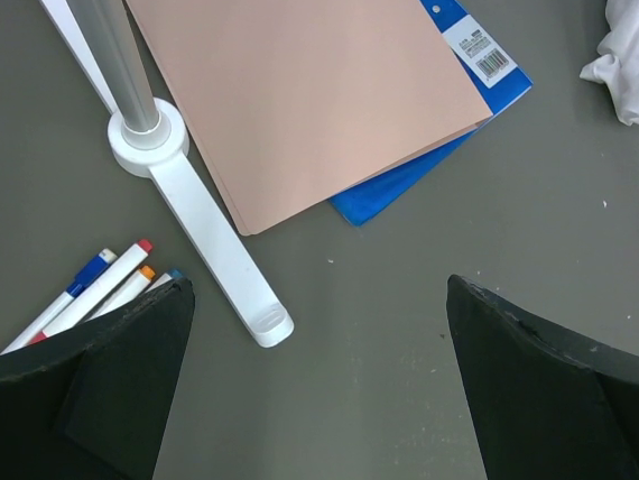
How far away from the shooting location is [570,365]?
0.250ft

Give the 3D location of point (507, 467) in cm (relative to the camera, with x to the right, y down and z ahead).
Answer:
(4.4, 5.3, 10.3)

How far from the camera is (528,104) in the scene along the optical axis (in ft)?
1.412

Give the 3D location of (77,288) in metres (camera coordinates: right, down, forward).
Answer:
(-0.172, 0.035, 0.308)

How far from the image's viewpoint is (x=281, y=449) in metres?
0.319

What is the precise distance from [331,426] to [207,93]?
28.3cm

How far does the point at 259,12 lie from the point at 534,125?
0.281 metres

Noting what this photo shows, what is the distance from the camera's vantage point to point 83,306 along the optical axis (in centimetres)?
30.6

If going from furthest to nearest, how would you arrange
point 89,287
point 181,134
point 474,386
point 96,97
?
point 96,97 → point 181,134 → point 89,287 → point 474,386

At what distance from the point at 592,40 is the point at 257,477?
534mm

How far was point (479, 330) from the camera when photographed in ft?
0.390

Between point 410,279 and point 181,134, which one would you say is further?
point 410,279

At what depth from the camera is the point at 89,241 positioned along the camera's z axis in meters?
0.327

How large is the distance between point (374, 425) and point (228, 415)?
0.110m

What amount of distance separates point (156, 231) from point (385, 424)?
22.9 centimetres

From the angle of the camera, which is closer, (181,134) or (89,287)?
(89,287)

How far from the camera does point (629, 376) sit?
6.7 centimetres

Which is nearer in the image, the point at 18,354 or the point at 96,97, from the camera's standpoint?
the point at 18,354

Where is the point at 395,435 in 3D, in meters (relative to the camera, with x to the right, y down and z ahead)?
(0.058, 0.149, 0.335)

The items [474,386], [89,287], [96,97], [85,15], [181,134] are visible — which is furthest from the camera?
[96,97]

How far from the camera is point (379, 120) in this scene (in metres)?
0.366

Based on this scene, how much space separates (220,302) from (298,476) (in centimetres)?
13.8

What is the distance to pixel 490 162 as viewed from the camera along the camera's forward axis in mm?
407
